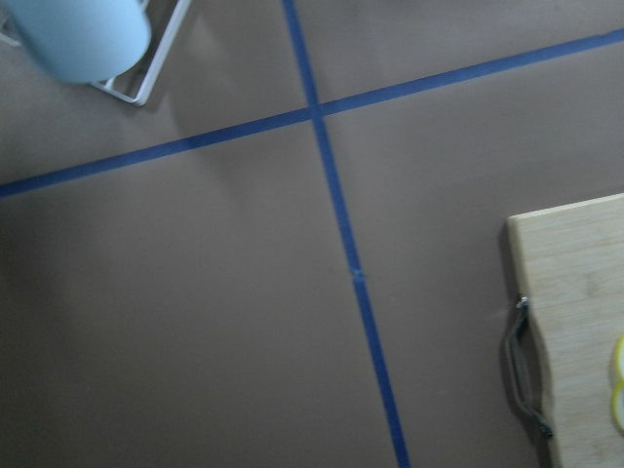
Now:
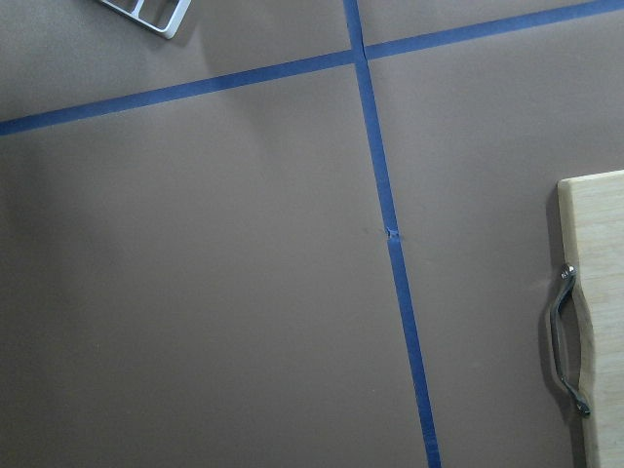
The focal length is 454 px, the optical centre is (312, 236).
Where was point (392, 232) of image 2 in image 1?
[356, 271]
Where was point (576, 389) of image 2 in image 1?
[539, 412]
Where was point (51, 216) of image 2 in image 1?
[38, 273]
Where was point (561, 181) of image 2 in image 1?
[508, 218]
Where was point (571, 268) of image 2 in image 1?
[524, 298]
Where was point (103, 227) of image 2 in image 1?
[87, 281]
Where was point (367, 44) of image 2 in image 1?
[321, 102]
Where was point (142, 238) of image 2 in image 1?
[124, 289]
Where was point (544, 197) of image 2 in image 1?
[495, 233]
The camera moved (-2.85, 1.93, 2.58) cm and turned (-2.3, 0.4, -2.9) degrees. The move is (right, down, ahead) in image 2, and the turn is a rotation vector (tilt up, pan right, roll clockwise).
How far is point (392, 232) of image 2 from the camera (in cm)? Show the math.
Match in image 1: (356, 271)
Lens distortion: small
Corrected for the turn = (356, 271) rotated by (2.3, -0.4, 2.9) degrees = (351, 255)
Shift in x = 351 − 392 = -41 px
Pixels from centre = 351 − 312 = 39 px
Depth = (focal length × move right − pixels from centre × move ahead) / shift = (454 × (-2.85) − 39 × 2.58) / (-41) = (-1293.9 − 100.62) / (-41) = -1394.52 / (-41) = 34.0 cm
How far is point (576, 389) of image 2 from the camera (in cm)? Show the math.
Match in image 1: (539, 412)
Lens distortion: small
Corrected for the turn = (539, 412) rotated by (2.3, -0.4, 2.9) degrees = (523, 402)
Shift in x = 523 − 576 = -53 px
Pixels from centre = 523 − 312 = 211 px
Depth = (focal length × move right − pixels from centre × move ahead) / shift = (454 × (-2.85) − 211 × 2.58) / (-53) = (-1293.9 − 544.38) / (-53) = -1838.28 / (-53) = 34.7 cm
